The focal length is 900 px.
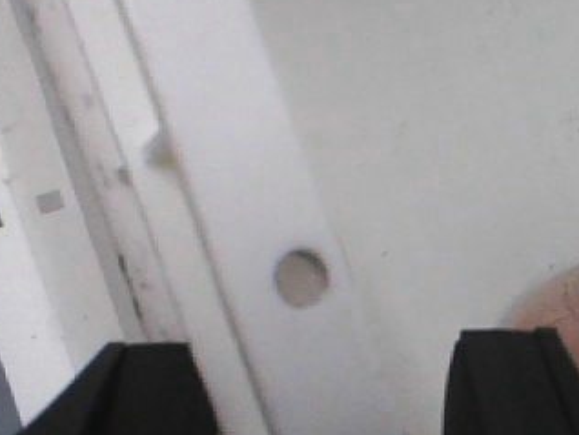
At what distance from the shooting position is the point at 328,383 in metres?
0.089

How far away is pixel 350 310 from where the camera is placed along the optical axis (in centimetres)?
9.0

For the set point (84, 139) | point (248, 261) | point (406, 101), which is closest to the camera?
point (248, 261)

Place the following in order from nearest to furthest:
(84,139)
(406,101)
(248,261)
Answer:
(248,261) → (84,139) → (406,101)

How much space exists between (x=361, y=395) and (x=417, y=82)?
0.973 ft

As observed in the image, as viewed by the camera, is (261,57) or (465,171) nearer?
(261,57)

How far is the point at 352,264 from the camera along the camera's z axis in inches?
13.17

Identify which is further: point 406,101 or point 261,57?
point 406,101

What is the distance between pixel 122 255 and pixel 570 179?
294 mm

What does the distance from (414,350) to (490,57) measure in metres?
0.136

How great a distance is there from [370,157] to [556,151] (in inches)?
3.71

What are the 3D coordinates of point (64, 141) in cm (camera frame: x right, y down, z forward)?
(-4.3, -1.5, 17.3)

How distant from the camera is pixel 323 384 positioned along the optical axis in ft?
0.293

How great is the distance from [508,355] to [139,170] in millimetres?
50

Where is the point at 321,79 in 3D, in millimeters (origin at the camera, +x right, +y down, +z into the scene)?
(12, -54, 350)

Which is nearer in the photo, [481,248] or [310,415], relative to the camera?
[310,415]

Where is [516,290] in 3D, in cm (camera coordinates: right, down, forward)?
(9.5, 3.1, 37.6)

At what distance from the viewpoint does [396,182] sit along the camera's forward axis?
36.1 cm

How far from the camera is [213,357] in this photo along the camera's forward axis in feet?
0.326

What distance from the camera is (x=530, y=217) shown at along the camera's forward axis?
15.15 inches

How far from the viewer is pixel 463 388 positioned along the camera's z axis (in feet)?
0.322

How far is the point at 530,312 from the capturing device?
1.148 ft

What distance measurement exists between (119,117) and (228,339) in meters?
0.036
